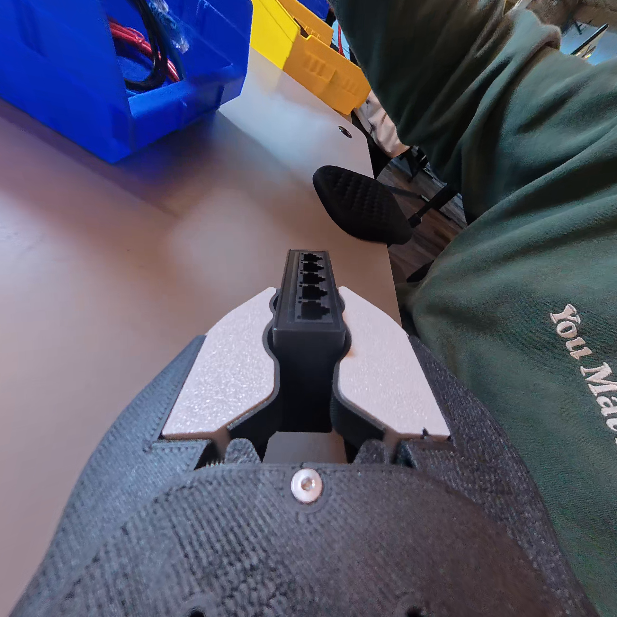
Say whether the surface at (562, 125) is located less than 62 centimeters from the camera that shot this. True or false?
True
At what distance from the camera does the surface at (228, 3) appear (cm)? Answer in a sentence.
I'd say 25.7 centimeters.
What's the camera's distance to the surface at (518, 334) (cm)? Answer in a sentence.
The surface at (518, 334) sits about 22.7 centimeters away.
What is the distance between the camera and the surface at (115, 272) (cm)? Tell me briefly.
Estimated at 16.4 centimeters.
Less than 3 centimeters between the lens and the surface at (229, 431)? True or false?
False
